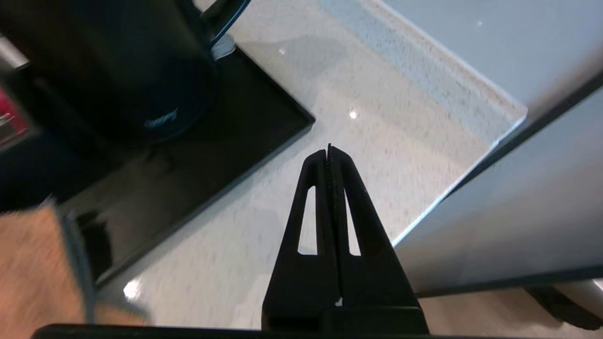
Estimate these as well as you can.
**Distance from camera to the tray located at column 263, row 141: does it exceed 20 inches?**
no

**Say the depth of point column 174, row 73.**
roughly 9.8 inches

**Find the distance between point column 224, row 60 and the camera.**
roughly 13.1 inches

**Is point column 533, row 185 more remote from the camera than point column 446, row 241?**
no

**Can you see whether point column 496, row 23 or point column 68, row 310 is farther from the camera?**
point column 496, row 23

**In this picture, how far from the camera is point column 510, row 173?**
roughly 13.2 inches

**Can you measure point column 533, row 185 to the tray located at column 263, row 141?**
roughly 11.3 inches

**How long would a straight line from point column 224, row 60 to point column 446, row 241 be?**
roughly 18.0 inches

